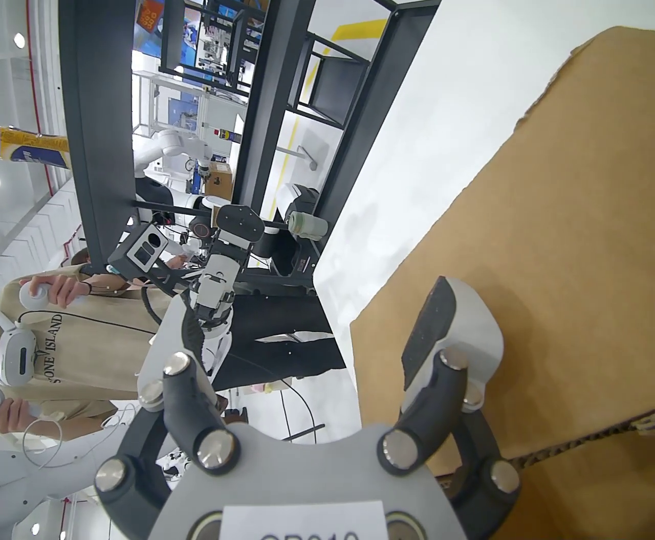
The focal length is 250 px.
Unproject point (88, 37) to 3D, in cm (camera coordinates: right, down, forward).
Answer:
(-37.7, -38.4, 34.5)

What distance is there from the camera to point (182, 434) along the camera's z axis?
0.209 ft

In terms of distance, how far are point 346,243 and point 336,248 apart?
0.03 meters

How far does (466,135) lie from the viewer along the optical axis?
0.872 feet

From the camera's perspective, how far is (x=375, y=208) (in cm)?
40.6

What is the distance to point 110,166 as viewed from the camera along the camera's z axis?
0.53 meters

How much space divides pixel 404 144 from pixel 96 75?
1.806 feet

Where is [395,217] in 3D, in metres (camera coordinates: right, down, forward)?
(0.108, -0.079, 0.362)

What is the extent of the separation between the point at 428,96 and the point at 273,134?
0.988 ft

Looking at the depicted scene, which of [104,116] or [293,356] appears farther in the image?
[293,356]

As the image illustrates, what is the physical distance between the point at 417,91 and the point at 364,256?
25.6 cm

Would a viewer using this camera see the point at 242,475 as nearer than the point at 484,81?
Yes

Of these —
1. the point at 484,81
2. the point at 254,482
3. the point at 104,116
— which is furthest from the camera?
the point at 104,116

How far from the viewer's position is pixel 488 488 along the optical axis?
0.207 ft

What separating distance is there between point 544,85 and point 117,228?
0.85 meters

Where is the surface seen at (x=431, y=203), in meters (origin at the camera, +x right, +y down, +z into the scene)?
(0.137, -0.085, 0.307)

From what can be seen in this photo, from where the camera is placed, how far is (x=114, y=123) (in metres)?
0.52

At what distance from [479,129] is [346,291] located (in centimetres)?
31.0

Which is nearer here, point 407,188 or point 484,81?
point 484,81

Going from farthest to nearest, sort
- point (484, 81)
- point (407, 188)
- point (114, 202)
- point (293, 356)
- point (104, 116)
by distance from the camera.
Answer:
1. point (293, 356)
2. point (114, 202)
3. point (104, 116)
4. point (407, 188)
5. point (484, 81)

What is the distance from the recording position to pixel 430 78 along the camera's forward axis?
12.33 inches

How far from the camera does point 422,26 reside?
584mm

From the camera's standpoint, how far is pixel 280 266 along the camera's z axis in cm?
139.1
